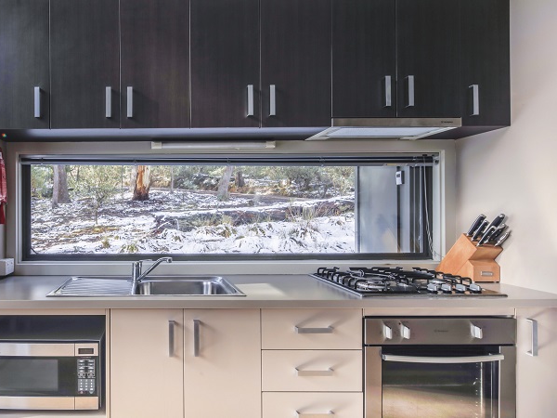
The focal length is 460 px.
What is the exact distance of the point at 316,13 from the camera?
7.09ft

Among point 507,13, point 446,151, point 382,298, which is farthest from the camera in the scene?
point 446,151

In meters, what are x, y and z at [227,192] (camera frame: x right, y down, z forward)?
(-0.29, -0.09, 2.66)

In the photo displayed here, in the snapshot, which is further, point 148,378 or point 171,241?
point 171,241

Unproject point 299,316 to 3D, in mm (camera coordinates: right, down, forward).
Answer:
(84, 430, 1853)

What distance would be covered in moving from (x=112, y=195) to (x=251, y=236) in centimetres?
82

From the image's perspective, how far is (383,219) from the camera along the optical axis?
2.73 metres

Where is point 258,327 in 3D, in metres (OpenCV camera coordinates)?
(-0.08, 0.47, 1.85)

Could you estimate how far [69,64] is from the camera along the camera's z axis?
83.2 inches

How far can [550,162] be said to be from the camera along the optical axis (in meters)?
1.91

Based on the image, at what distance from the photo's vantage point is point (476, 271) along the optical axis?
2.27 metres

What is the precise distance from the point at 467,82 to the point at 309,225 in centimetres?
111

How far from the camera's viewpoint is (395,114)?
2.16 metres

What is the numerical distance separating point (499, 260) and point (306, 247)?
39.9 inches

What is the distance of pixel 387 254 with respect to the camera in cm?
269

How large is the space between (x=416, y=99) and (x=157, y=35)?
4.06 ft

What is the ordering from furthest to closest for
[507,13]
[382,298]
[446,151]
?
1. [446,151]
2. [507,13]
3. [382,298]

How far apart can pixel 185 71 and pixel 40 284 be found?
1.23m

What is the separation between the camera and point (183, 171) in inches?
104

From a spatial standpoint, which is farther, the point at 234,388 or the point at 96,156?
the point at 96,156

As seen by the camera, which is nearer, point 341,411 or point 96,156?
point 341,411

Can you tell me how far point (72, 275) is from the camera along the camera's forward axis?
2.51 m

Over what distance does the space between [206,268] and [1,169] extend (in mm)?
1132
